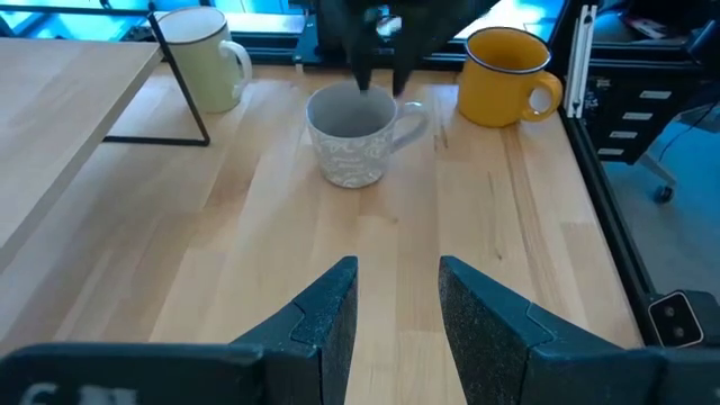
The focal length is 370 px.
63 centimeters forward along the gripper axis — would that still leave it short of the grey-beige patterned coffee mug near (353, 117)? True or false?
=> false
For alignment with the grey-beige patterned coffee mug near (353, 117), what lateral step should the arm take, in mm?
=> left: 24 millimeters
